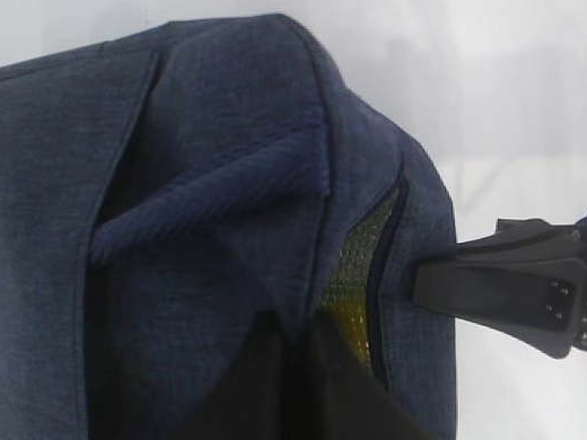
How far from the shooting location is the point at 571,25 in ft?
1.514

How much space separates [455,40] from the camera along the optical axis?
1.357 feet

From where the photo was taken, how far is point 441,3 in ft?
1.351

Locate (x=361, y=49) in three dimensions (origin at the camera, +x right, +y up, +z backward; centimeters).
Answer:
(4.7, 11.8, -38.2)

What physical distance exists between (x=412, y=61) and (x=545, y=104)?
0.125 meters

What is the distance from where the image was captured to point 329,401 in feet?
0.273

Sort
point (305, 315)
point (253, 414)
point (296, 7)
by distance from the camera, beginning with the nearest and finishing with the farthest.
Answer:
point (253, 414) < point (305, 315) < point (296, 7)

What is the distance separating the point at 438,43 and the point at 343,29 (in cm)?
7.8

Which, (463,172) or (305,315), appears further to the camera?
(463,172)

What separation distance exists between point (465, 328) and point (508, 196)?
0.105m

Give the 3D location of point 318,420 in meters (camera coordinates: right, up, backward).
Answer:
(0.004, -0.029, -0.082)

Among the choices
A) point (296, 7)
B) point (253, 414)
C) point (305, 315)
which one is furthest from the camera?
point (296, 7)

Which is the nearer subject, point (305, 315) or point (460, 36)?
point (305, 315)

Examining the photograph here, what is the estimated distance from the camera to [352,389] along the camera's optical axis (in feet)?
0.283

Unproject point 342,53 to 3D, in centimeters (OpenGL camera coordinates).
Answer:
(3.3, 11.4, -37.7)

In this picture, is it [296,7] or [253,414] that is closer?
[253,414]

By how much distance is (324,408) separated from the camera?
8.2 centimetres

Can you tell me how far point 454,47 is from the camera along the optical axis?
41.3 centimetres

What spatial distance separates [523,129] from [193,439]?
41.8cm

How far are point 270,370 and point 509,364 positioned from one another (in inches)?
14.55

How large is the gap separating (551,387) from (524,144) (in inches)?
7.25

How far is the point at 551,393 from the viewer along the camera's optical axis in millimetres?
427

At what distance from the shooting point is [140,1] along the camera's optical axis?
0.328 metres
